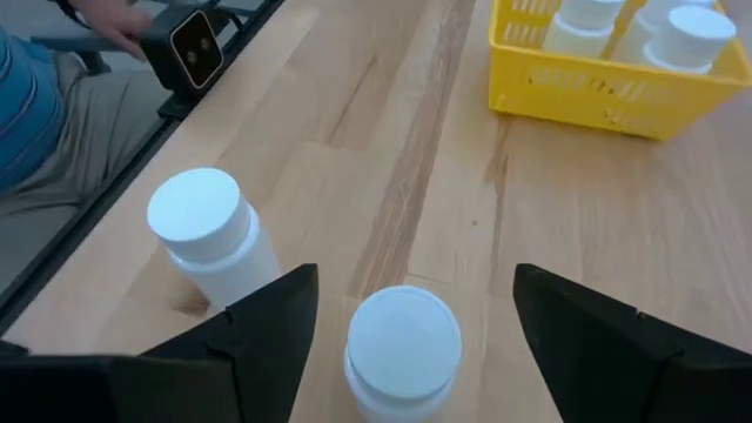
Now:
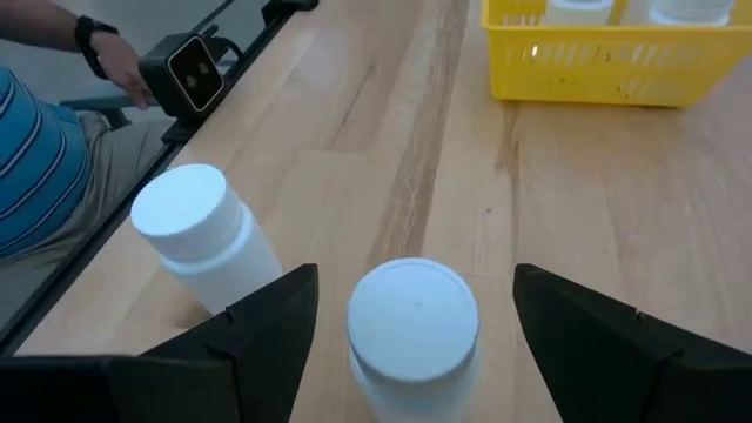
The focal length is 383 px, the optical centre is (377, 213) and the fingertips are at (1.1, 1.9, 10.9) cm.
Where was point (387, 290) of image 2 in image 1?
[385, 316]
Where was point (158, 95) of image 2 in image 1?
[155, 67]
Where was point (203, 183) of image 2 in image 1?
[217, 191]
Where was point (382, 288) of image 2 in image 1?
[381, 313]
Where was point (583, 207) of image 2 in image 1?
[559, 228]
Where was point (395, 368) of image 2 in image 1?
[389, 386]
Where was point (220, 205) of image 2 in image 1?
[234, 215]
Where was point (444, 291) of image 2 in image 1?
[436, 322]
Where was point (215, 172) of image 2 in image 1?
[227, 178]
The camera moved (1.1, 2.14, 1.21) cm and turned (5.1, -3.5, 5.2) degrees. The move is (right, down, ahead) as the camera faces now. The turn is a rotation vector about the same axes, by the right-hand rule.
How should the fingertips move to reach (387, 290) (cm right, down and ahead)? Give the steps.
Match in image 1: (385, 316)
Lens distortion: small
Without the rotation = (385, 316) rotated by (-5.1, 3.5, -5.2) degrees = (420, 352)
Parallax in y = 352 - 290 = 62 px
Pixels from centre = 352 - 213 = 139 px
Depth = (focal length * move down - pixels from centre * move ahead) / parallax = (383 * 2.14 - 139 * 1.21) / 62 = (819.62 - 168.19) / 62 = 651.43 / 62 = 10.5 cm
Right of the camera = (x - centre x) * depth / focal length = (387 - 377) * 10.5 / 383 = 0.3 cm
Down from the camera = (y - centre y) * depth / focal length = (290 - 213) * 10.5 / 383 = 2.1 cm
From the fingertips = (right, down, depth) - fingertips = (0.3, 2.1, 10.5) - (1.1, 1.9, 10.9) = (-0.8, 0.2, -0.4) cm
If I closed now, would that point be between the fingertips? yes
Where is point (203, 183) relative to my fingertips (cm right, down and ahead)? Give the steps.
Match in image 1: (217, 191)
Lens distortion: small
Without the rotation = (217, 191) rotated by (-5.1, 3.5, -5.2) degrees = (244, 238)
Parallax in y = 238 - 183 = 55 px
Pixels from centre = 238 - 213 = 25 px
Depth = (focal length * move down - pixels from centre * move ahead) / parallax = (383 * 2.14 - 25 * 1.21) / 55 = (819.62 - 30.25) / 55 = 789.37 / 55 = 14.4 cm
Right of the camera = (x - centre x) * depth / focal length = (203 - 377) * 14.4 / 383 = -6.5 cm
Down from the camera = (y - centre y) * depth / focal length = (183 - 213) * 14.4 / 383 = -1.1 cm
From the fingertips = (right, down, depth) - fingertips = (-6.5, -1.1, 14.4) - (1.1, 1.9, 10.9) = (-7.6, -3.0, 3.5) cm
If I closed now, would that point be between the fingertips? no
